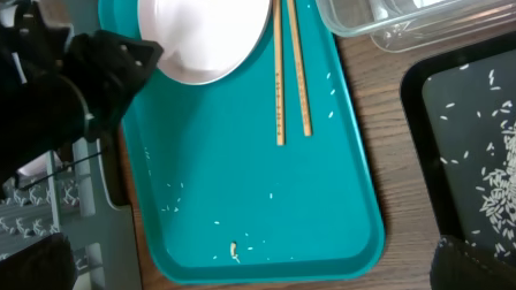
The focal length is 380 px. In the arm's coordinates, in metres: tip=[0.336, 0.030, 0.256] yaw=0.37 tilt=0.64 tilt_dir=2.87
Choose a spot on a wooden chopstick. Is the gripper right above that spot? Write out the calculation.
Wooden chopstick: at (304, 109)
Where the gripper would land: (411, 143)
Error right in the picture ~ -0.097 m
Error up in the picture ~ 0.026 m
Picture right, in the arm's axes = (cos(yaw), sin(yaw)) = (cos(0.37), sin(0.37)) = (0.932, 0.362)
Picture up, in the arm's axes = (-sin(yaw), cos(yaw)) = (-0.362, 0.932)
Move = error right * picture right + error up * picture up = -0.097 * (0.932, 0.362) + 0.026 * (-0.362, 0.932) = (-0.100, -0.011) m
Target = tip + move = (0.336, 0.030) + (-0.100, -0.011) = (0.236, 0.019) m
Length of the move = sqrt((-0.100)**2 + (-0.011)**2) = 0.101 m
Lined up (within 0.02 m)? 0.101 >= 0.02, so no
